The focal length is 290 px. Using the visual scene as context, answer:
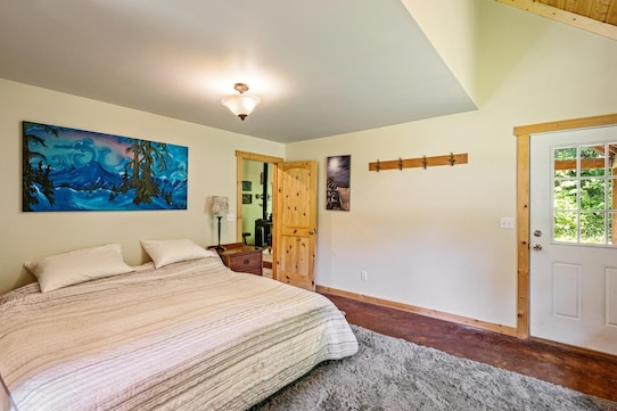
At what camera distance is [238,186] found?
13.6 feet

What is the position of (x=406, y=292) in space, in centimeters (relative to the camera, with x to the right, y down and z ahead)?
(122, 107, 364)

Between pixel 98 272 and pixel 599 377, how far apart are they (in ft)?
13.4

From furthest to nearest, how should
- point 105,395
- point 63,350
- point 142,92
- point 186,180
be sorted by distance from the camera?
point 186,180 > point 142,92 > point 63,350 > point 105,395

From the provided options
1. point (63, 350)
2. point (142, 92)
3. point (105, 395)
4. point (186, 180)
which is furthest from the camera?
point (186, 180)

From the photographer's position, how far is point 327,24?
63.5 inches

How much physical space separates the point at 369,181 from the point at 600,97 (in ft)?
7.69

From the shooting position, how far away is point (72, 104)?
273 centimetres

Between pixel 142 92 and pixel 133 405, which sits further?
pixel 142 92

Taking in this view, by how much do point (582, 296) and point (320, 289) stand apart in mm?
2977

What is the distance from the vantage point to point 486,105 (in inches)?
121

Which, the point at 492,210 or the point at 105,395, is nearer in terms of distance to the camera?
the point at 105,395

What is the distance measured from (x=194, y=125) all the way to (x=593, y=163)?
4.17m

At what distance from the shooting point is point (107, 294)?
228cm

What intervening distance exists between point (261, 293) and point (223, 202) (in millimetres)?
1707

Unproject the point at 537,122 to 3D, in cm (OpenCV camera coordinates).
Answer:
(222, -81, 280)

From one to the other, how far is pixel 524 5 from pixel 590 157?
1629 millimetres

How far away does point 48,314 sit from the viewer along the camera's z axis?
6.23ft

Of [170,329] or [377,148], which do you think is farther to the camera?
[377,148]

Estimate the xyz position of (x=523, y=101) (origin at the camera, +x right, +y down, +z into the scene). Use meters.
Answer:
(2.14, -1.03, 2.88)

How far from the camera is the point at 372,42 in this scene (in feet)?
5.91

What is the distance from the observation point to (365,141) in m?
4.03

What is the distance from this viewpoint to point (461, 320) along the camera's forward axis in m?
3.24
